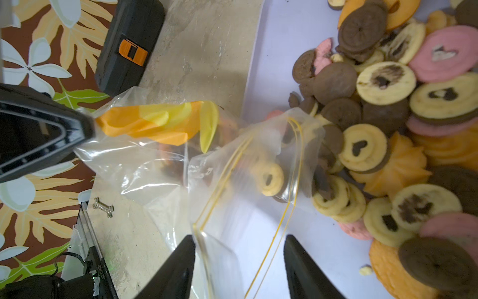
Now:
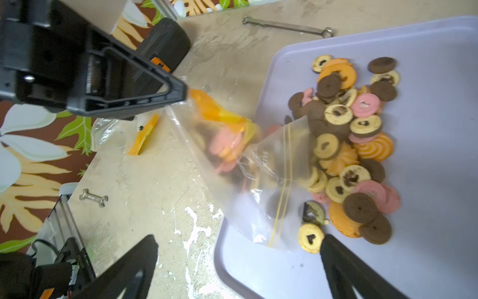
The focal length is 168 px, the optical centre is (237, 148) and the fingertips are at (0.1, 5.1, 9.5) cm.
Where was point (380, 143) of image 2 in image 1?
out of view
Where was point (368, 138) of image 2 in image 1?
[455, 126]
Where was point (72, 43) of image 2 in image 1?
out of view
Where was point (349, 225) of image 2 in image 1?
[413, 287]
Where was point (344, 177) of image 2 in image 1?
[401, 207]
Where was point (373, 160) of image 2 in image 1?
[462, 167]
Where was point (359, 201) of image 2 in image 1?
[436, 254]
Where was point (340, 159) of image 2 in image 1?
[392, 169]
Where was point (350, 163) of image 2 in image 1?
[414, 179]
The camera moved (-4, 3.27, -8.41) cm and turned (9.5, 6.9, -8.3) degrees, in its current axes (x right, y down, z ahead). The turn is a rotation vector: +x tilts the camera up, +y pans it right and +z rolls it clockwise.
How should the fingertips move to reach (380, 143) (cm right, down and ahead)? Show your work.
Match in image 1: out of view, so can't triangulate
Depth ≈ 19.0 cm
Right of the camera = (x - centre x) * depth / focal length = (380 - 237) * 19.0 / 168 = 16.2 cm
Down from the camera = (y - centre y) * depth / focal length = (143 - 148) * 19.0 / 168 = -0.6 cm
Offset = (right, down, depth) - fingertips = (16.2, -0.6, 19.0) - (0.1, 5.1, 9.5) = (16.1, -5.7, 9.5) cm
Would the fingertips close on that exact spot? no
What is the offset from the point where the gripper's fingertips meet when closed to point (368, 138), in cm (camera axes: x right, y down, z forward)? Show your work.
Match in image 1: (455, 126)
Lens distortion: small
Without the rotation = (455, 126) rotated by (-9.5, -6.9, 8.3) degrees = (408, 181)
Disparity in y = 181 - 138 = 43 px
Pixels from centre = 181 - 148 = 33 px
Depth = (focal length * move down - pixels from centre * move ahead) / disparity = (168 * 3.27 - 33 * (-8.41)) / 43 = (549.36 - (-277.53)) / 43 = 826.89 / 43 = 19.2 cm
Right of the camera = (x - centre x) * depth / focal length = (368 - 237) * 19.2 / 168 = 15.0 cm
Down from the camera = (y - centre y) * depth / focal length = (138 - 148) * 19.2 / 168 = -1.1 cm
Offset = (right, down, depth) - fingertips = (15.0, -1.1, 19.2) - (0.1, 5.1, 9.5) = (14.9, -6.2, 9.7) cm
Would the fingertips close on that exact spot? no
